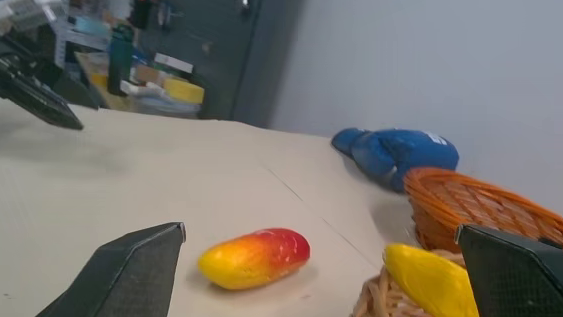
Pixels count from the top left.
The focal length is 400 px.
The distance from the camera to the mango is 0.326 meters.
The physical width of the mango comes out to 0.046 meters.
